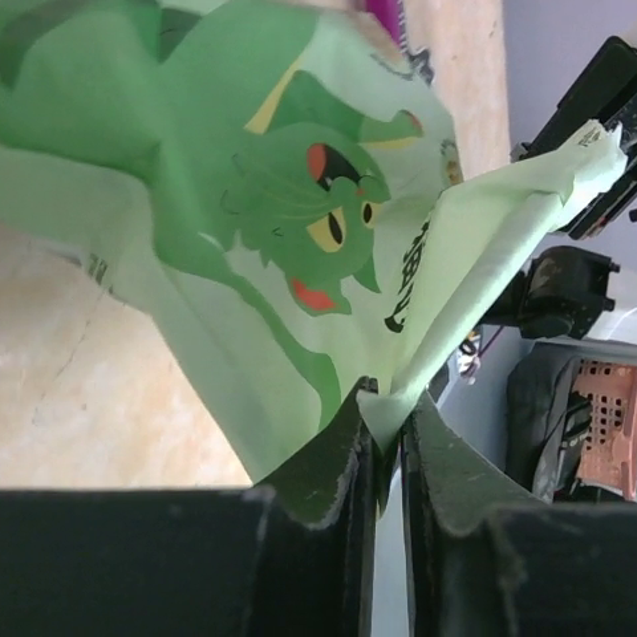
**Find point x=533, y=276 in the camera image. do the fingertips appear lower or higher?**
lower

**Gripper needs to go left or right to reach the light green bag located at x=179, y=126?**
left

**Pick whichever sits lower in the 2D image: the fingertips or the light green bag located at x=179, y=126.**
the fingertips

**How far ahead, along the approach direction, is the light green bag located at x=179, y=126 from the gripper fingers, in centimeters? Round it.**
10

